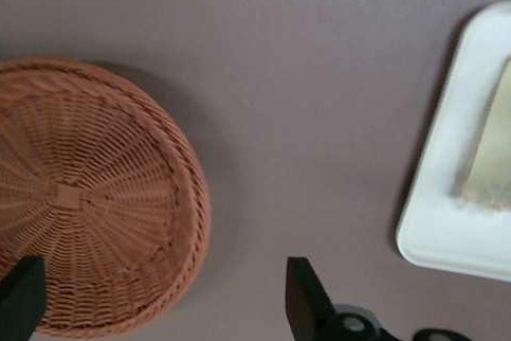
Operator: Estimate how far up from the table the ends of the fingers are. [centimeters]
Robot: 25.3
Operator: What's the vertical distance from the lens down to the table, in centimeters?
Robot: 39.5
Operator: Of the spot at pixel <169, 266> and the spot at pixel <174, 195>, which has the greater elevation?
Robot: spot at pixel <169, 266>
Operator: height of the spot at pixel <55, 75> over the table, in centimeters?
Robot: 4.0
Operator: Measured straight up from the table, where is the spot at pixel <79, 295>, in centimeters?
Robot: 2.4
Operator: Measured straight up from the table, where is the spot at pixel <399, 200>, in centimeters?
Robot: 0.0
